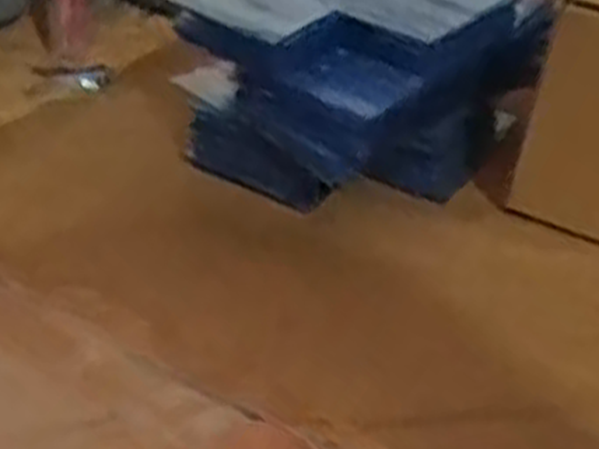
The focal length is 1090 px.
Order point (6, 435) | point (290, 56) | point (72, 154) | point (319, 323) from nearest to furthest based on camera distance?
point (6, 435), point (319, 323), point (290, 56), point (72, 154)

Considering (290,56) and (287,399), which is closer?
(287,399)

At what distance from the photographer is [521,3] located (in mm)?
540

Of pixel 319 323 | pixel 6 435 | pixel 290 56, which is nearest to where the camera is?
pixel 6 435

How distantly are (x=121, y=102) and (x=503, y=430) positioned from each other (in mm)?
293

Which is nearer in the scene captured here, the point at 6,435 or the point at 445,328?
the point at 6,435

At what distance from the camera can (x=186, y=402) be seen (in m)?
0.39

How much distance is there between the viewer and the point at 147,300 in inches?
17.17

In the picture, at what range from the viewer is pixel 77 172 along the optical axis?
51.9cm

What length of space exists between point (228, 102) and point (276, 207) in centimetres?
5.4

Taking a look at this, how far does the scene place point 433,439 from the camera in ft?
1.27

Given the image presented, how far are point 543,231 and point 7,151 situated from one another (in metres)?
0.26

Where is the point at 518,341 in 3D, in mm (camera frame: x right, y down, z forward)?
(86, 46, 432)

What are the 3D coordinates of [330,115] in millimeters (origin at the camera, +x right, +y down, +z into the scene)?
(14, -47, 468)

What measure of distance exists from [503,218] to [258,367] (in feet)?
0.52

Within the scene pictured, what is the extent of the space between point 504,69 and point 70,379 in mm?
276

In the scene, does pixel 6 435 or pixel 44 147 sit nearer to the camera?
pixel 6 435

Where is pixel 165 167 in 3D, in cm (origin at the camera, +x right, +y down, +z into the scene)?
(-6.5, -2.8, 52.8)

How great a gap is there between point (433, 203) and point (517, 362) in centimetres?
11.7

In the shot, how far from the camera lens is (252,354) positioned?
415 millimetres

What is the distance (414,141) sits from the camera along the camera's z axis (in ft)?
1.70

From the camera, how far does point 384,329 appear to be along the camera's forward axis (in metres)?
0.43

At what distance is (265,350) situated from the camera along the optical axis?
0.42 meters
